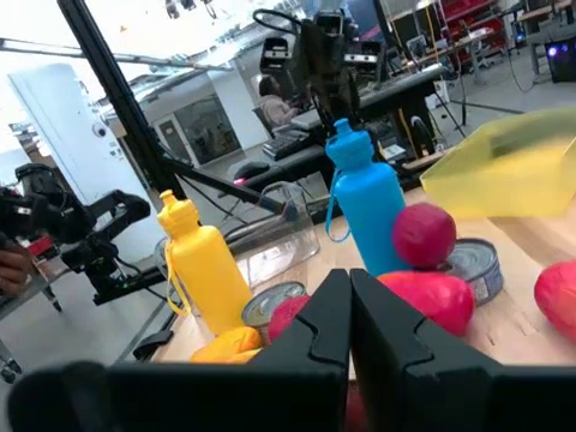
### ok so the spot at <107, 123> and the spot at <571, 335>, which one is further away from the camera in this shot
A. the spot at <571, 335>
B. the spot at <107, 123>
B.

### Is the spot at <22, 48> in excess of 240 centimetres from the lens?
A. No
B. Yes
B.

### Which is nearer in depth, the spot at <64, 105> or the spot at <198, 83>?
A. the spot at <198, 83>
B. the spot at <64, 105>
B.

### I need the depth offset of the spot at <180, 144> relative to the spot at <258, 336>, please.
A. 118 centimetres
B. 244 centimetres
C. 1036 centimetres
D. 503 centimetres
D.

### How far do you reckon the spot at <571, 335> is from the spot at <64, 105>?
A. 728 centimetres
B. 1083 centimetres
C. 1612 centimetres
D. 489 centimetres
D.

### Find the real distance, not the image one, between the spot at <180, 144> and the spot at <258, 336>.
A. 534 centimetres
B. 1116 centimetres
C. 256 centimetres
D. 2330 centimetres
A.

